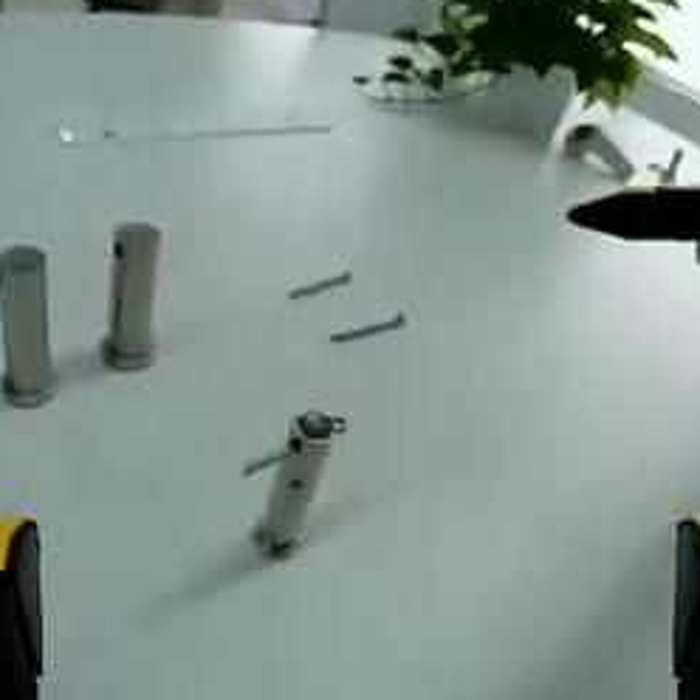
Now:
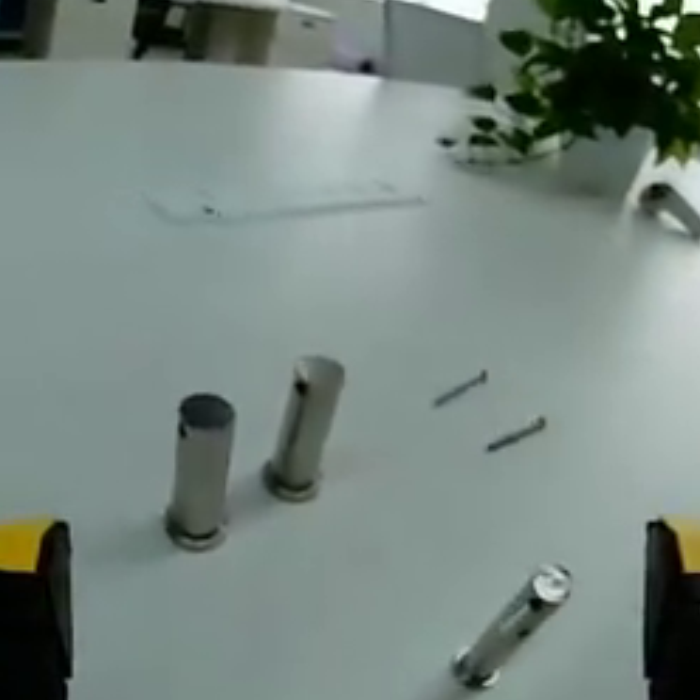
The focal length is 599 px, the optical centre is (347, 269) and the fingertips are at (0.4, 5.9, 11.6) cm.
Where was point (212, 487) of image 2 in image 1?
[33, 339]
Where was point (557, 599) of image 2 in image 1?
[321, 441]
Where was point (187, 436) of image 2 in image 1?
[4, 283]
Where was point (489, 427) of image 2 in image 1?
[341, 321]
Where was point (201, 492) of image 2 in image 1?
[24, 344]
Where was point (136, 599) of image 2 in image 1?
out of view
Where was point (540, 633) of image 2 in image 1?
[319, 486]
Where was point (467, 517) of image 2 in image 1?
[297, 396]
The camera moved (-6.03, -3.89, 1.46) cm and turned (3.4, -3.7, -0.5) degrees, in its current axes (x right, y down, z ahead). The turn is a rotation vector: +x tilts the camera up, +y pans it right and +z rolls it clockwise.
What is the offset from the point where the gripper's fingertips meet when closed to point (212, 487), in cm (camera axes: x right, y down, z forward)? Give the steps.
In image 1: (33, 339)
Lens distortion: too large to triangulate
Depth by eye: about 19.9 cm
Right of the camera: about -4.8 cm
Down from the camera: about 7.8 cm
Offset = (right, down, depth) - fingertips = (-4.8, 7.8, 19.9) - (0.4, 5.9, 11.6) = (-5.2, 1.9, 8.3) cm
Between the fingers? no
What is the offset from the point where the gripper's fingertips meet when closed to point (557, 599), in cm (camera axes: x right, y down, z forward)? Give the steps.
In image 1: (321, 441)
Lens distortion: too large to triangulate
Depth by eye: about 15.1 cm
Right of the camera: about 6.2 cm
Down from the camera: about 9.8 cm
Offset = (right, down, depth) - fingertips = (6.2, 9.8, 15.1) - (0.4, 5.9, 11.6) = (5.8, 3.9, 3.5) cm
Between the fingers? no
